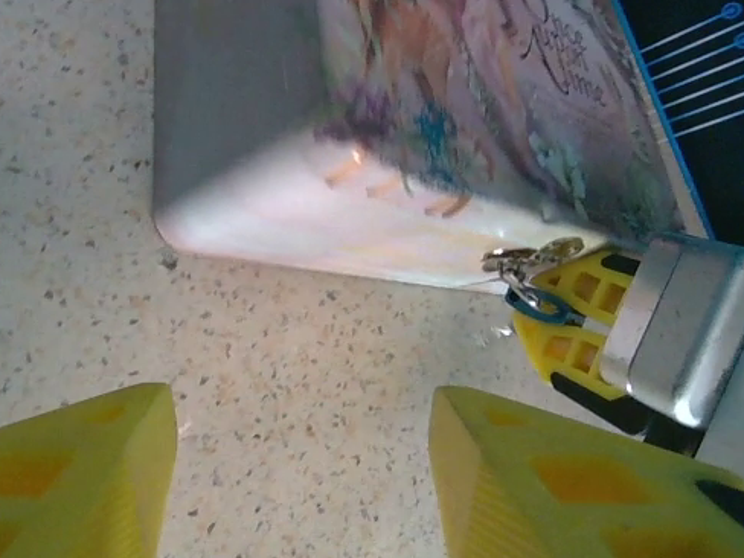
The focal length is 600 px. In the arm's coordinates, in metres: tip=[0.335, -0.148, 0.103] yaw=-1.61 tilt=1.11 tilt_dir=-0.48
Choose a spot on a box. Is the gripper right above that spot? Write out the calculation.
Box: at (416, 92)
Where the gripper would land: (73, 446)
Offset right in the picture ≈ 0.043 m
Offset up in the picture ≈ 0.085 m
Picture right, in the arm's axes = (cos(yaw), sin(yaw)) = (cos(-1.61), sin(-1.61)) = (-0.039, -0.999)
Picture up, in the arm's axes = (-sin(yaw), cos(yaw)) = (0.999, -0.039)
Move = offset right × picture right + offset up × picture up = 0.043 × (-0.039, -0.999) + 0.085 × (0.999, -0.039) = (0.083, -0.046) m
New position = tip + move = (0.335, -0.148) + (0.083, -0.046) = (0.418, -0.194) m
Length of the move = √(0.083² + (-0.046)²) = 0.095 m
Lined up (within 0.02 m)? 0.095 ≥ 0.02, so no
